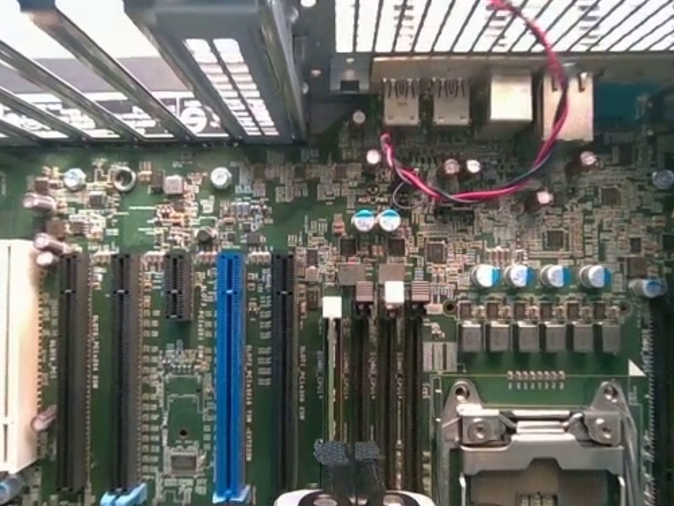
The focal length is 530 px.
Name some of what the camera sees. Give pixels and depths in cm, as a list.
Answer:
- square metal socket [538,440]: 19.6 cm
- green motherboard [299,206]: 20.7 cm

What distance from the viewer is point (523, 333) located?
7.86 inches

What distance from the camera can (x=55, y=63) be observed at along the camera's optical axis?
129 millimetres

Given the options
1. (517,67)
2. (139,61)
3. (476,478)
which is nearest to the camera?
(139,61)

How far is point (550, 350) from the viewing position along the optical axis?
0.656 ft

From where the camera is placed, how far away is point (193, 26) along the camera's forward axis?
0.345 feet

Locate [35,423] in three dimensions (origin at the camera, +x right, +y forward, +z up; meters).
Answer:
(-0.112, 0.192, -0.063)

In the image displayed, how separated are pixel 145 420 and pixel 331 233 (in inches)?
4.06

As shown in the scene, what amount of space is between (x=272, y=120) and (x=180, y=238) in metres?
0.063

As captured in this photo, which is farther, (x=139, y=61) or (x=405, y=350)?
(x=405, y=350)

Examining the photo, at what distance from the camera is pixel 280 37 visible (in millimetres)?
117

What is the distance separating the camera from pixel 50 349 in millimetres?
205

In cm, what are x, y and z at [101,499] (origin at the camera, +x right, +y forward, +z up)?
(-9.2, 20.3, -9.7)

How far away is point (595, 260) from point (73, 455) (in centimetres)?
21.1

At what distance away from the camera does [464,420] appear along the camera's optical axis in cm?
19.9

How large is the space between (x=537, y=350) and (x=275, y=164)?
0.124m

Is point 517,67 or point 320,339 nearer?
point 517,67

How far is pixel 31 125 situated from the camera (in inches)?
7.27
